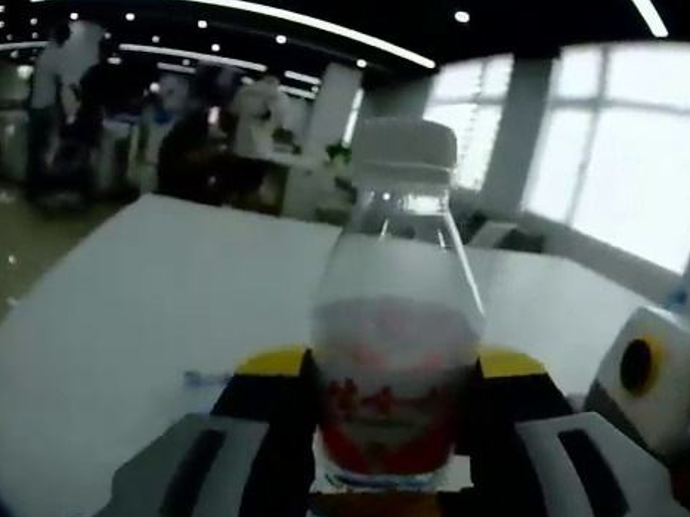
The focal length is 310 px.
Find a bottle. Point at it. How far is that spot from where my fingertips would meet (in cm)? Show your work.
Where the fingertips would meet: at (381, 335), depth ≈ 12.4 cm
Bottle: at (396, 312), depth ≈ 7.8 cm
Ahead = object depth - fingertip depth = 7.8 - 12.4 = -4.6 cm
Right of the fingertips ≈ 0.5 cm
Down from the fingertips ≈ -2.5 cm
Distance = √(ahead² + right² + down²) = √((-4.6)² + 0.5² + (-2.5)²) = 5.3 cm
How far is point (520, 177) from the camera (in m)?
2.859
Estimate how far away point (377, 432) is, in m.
0.077
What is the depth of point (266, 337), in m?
0.442
